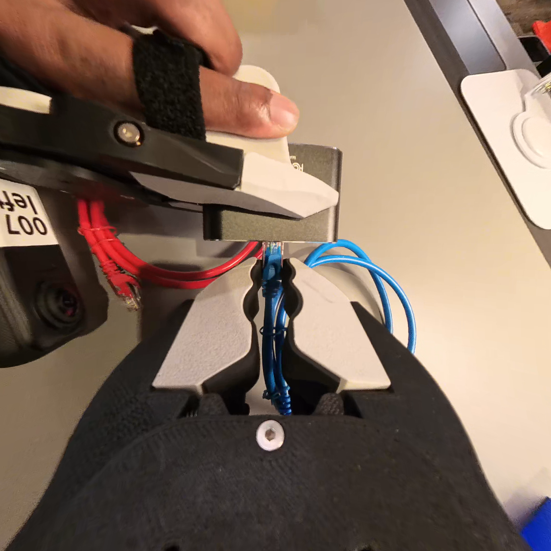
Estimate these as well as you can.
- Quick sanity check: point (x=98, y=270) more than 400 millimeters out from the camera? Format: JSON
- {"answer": false}
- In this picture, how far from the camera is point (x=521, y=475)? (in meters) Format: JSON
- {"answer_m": 0.213}
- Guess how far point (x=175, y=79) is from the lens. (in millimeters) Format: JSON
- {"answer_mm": 78}
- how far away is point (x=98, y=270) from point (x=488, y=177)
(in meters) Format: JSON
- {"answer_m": 0.428}
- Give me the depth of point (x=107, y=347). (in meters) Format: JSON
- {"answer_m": 0.165}
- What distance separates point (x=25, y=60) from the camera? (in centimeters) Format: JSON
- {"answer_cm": 7.6}
